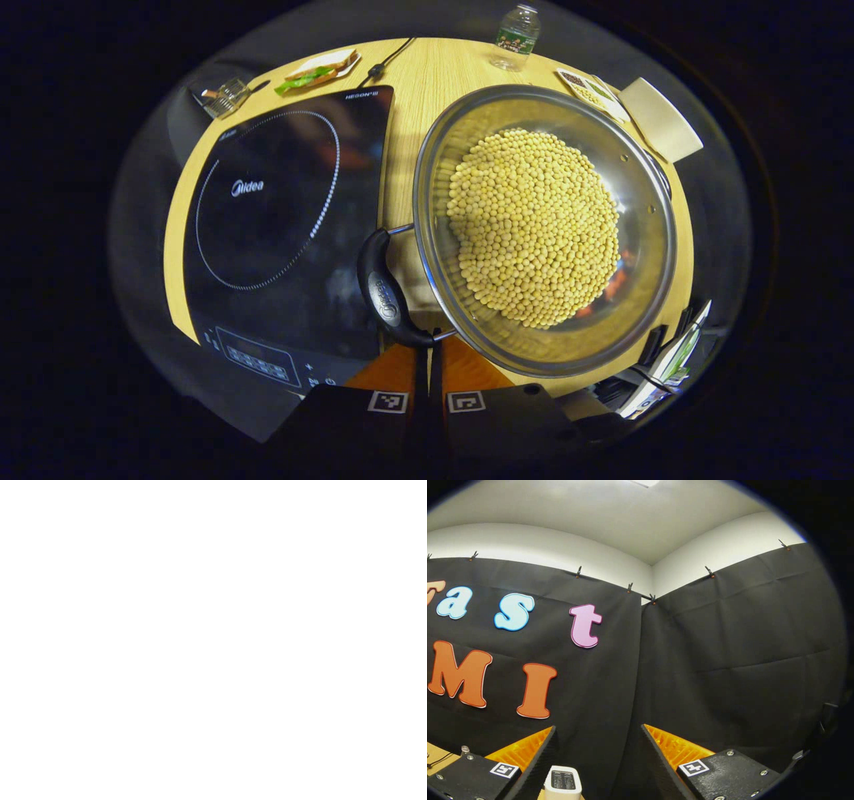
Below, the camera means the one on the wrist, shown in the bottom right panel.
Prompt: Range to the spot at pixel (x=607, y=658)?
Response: 85.2 cm

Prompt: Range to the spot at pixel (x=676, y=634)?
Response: 88.3 cm

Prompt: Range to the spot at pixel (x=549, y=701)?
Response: 63.7 cm

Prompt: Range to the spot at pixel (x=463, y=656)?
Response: 45.1 cm

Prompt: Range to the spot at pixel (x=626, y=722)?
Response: 78.3 cm

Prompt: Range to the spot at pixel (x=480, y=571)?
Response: 57.3 cm

